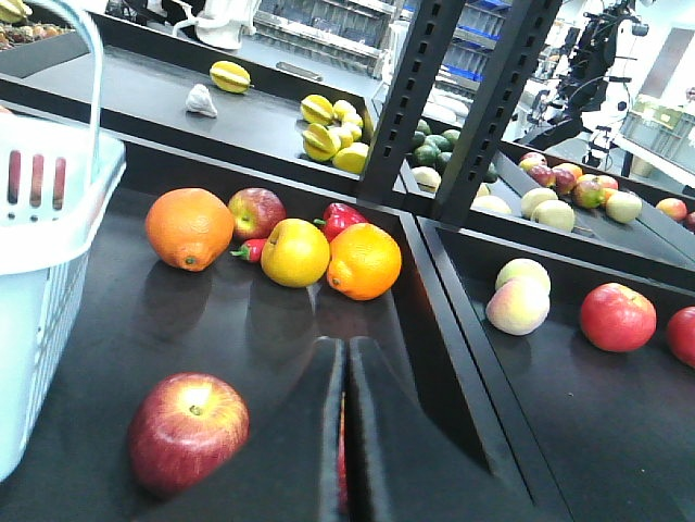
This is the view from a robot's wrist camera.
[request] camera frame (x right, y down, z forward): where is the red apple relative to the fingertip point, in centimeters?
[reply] -10.1, 7.9, 22.3
